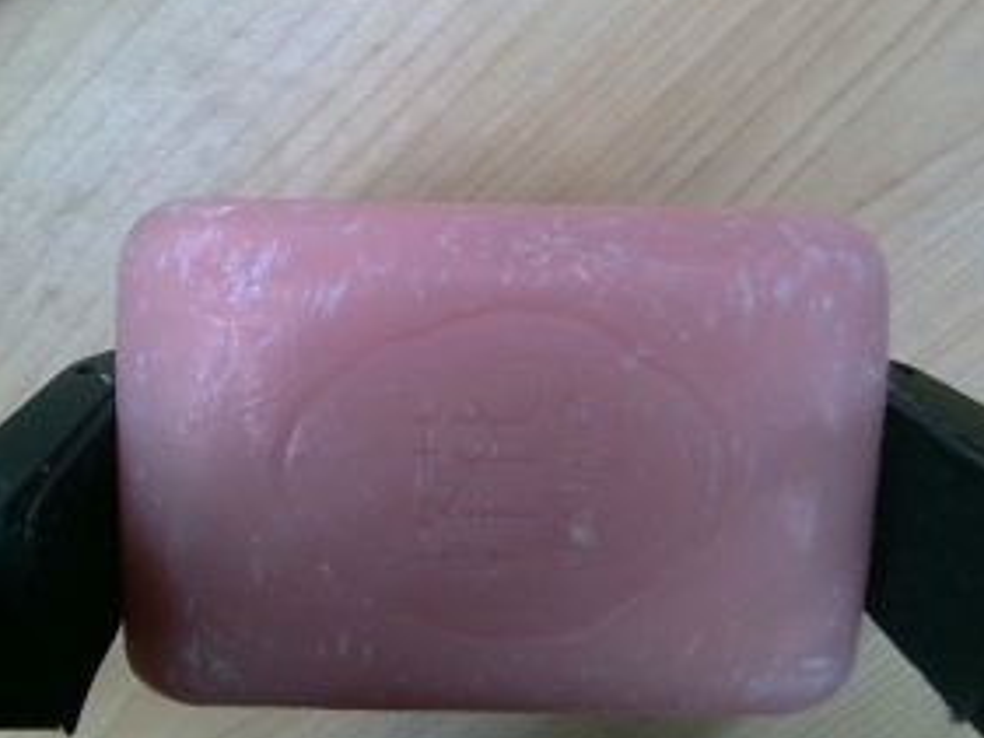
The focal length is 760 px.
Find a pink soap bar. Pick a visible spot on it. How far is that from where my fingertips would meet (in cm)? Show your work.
Where the fingertips would meet: pixel (468, 418), depth: about 11.2 cm
Pink soap bar: pixel (499, 417), depth: about 7.0 cm
Forward = object depth - fingertip depth = 7.0 - 11.2 = -4.2 cm
Right of the fingertips: about -0.1 cm
Down from the fingertips: about -0.3 cm
Straight-line distance = sqrt(forward^2 + right^2 + down^2) = sqrt((-4.2)^2 + (-0.1)^2 + (-0.3)^2) = 4.2 cm
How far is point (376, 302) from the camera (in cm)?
6.9
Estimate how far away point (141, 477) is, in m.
0.073
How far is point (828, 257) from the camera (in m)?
0.069
